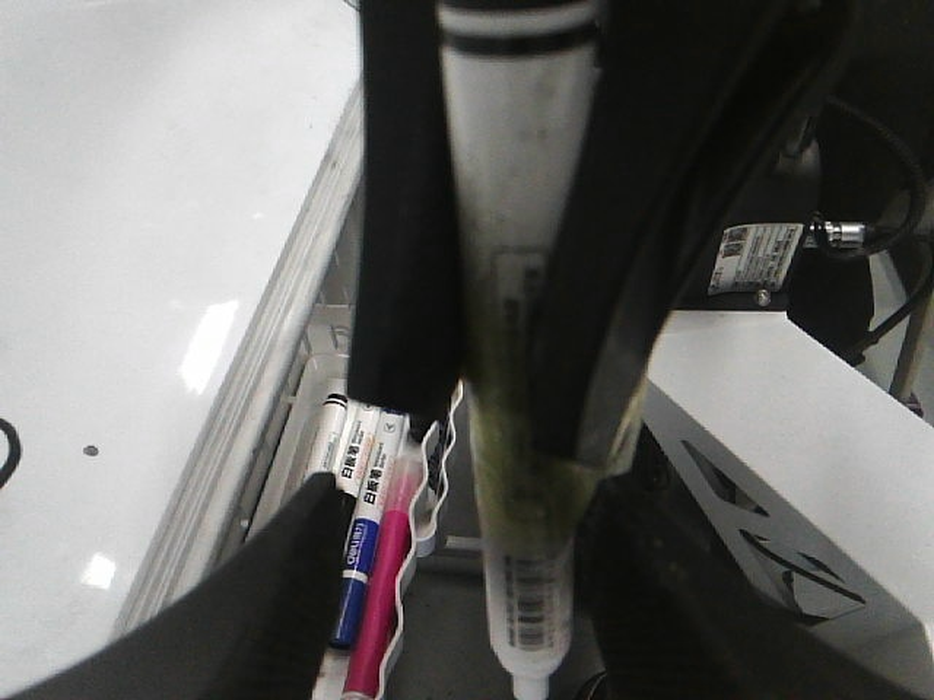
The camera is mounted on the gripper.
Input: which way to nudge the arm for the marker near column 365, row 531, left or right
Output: Left, I think.
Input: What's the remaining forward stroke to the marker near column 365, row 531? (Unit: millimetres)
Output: About 223 mm along the axis.
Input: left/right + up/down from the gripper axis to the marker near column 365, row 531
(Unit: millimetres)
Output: Go 51 mm left and 167 mm down.
